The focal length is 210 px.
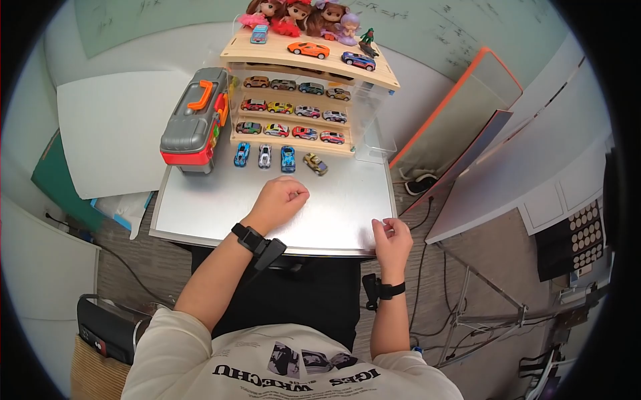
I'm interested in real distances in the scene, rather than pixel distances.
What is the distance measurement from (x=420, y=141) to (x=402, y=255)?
871mm

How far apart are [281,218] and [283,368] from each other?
0.266 meters

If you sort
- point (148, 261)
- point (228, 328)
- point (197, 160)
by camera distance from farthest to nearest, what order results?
1. point (148, 261)
2. point (228, 328)
3. point (197, 160)

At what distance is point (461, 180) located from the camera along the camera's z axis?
1513 millimetres

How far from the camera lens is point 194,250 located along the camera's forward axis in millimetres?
536

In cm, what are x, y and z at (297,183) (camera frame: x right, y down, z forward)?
(-1.9, -3.3, 40.4)

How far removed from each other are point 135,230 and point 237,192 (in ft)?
3.460

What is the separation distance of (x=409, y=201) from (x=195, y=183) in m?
1.416

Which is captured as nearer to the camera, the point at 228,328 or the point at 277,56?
the point at 277,56

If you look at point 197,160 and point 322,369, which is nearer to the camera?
point 322,369

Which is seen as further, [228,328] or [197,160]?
[228,328]

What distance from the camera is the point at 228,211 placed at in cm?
41.9

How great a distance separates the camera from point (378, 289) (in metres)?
0.409

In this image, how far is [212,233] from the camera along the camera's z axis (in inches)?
15.42

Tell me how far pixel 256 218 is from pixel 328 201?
0.587 ft

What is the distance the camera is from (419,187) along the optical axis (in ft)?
4.588

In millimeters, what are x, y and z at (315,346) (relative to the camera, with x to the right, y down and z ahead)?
(16, 275, 313)

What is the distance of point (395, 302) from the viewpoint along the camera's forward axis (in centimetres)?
37.1

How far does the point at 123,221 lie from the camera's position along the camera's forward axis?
92.0 cm

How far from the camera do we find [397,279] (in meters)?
0.385

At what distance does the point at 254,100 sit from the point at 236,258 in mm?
373

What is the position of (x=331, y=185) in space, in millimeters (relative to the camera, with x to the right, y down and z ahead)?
(57, -35, 492)

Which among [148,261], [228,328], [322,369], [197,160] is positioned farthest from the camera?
[148,261]
